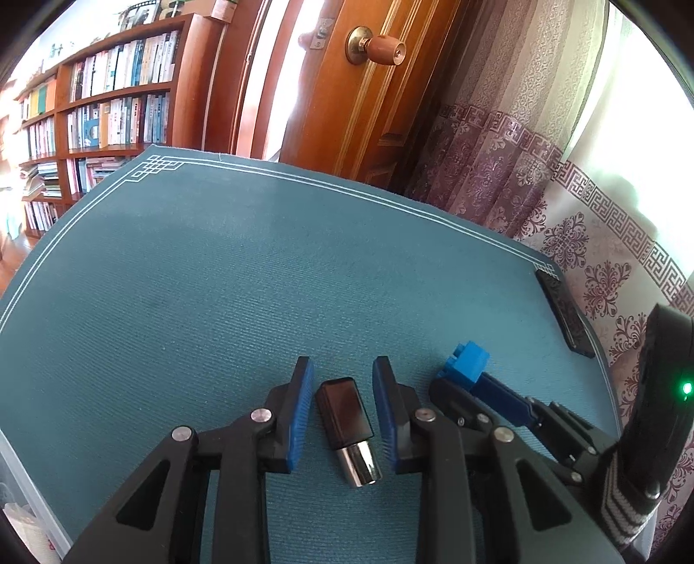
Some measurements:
(1) How far would I have to move to get from the wooden door at pixel column 347, row 87 to the spot at pixel column 475, row 353 in a straight line? Give it in centimeters. Answer in a sentence.
Solution: distance from the wooden door at pixel column 347, row 87 to the spot at pixel column 475, row 353 is roughly 42.1 cm
(2) Calculate the distance from the spot at pixel column 435, row 225 to the brick at pixel column 469, row 362. Give it in centimeters. Answer in a sentence.
Solution: The 3D distance between the spot at pixel column 435, row 225 and the brick at pixel column 469, row 362 comes to 23.9 cm.
(3) distance camera the wooden door at pixel column 347, row 87
Give it in centimeters. Answer in a sentence.
Solution: Along the camera's viewing axis, the wooden door at pixel column 347, row 87 is 33.3 cm out.
(4) the camera and the brick at pixel column 469, row 362 more than 29 cm apart?
Solution: No
(5) Depth to the spot at pixel column 435, row 225, please. Give it in centimeters. Answer in a sentence.
Solution: From where the picture was taken, the spot at pixel column 435, row 225 is about 33.8 cm away.
(6) depth check: the spot at pixel column 538, row 205 vs the spot at pixel column 296, row 213, which is farther
Answer in a sentence.
Solution: Comparing how far the spot at pixel column 538, row 205 and the spot at pixel column 296, row 213 are from the camera, the farther is the spot at pixel column 538, row 205.
